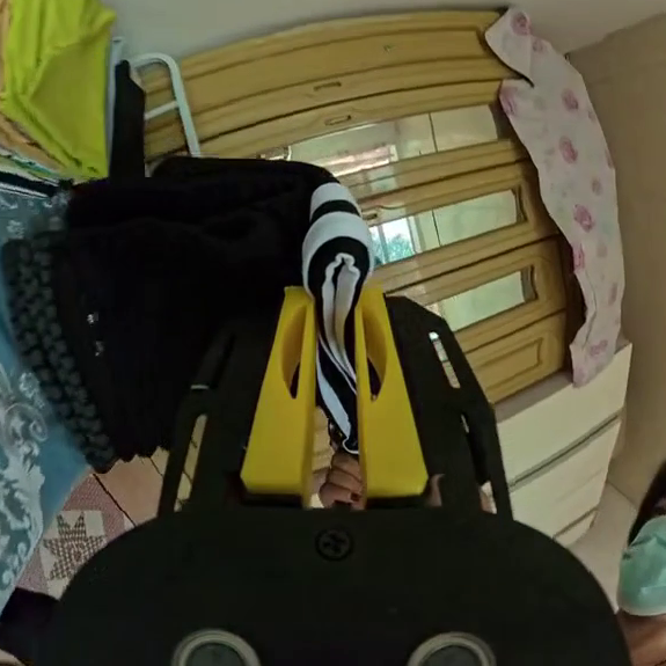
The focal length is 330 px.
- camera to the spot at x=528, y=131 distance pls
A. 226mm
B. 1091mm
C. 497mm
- B
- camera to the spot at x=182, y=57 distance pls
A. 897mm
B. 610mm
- A
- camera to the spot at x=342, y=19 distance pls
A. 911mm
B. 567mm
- A
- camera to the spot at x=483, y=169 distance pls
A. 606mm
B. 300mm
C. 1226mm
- C
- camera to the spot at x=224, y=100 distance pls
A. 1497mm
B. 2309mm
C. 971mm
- C
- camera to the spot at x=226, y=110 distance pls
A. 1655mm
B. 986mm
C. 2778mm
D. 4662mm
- B
